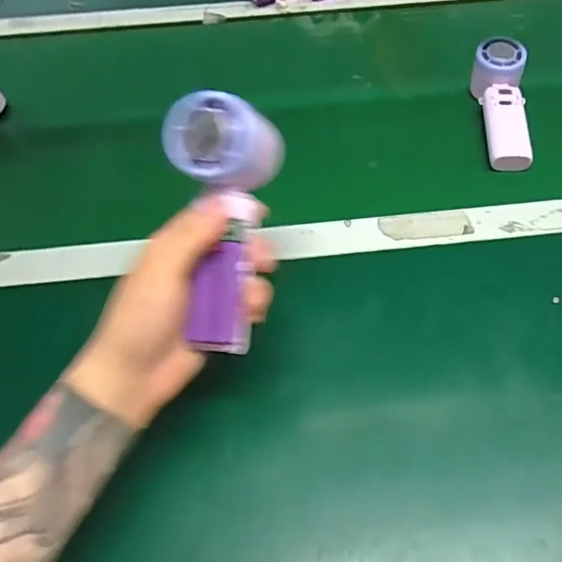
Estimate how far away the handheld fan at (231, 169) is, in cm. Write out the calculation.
Edge pixels: (238, 95), (192, 347)
Actual size ≈ 17.1 cm
Size in the image = √((238 − 192)² + (347 − 95)²) = 256 px
Focal length ≈ 550 px
Distance = focal length × actual size ÷ size in the image = 550 × 17.1 ÷ 256 = 36.7 cm
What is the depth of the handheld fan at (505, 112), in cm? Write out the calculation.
Edge pixels: (496, 36), (504, 171)
Actual size ≈ 15.0 cm
Size in the image = √((504 − 496)² + (171 − 36)²) = 135 px
Distance = focal length × actual size ÷ size in the image = 550 × 15.0 ÷ 135 = 61.1 cm
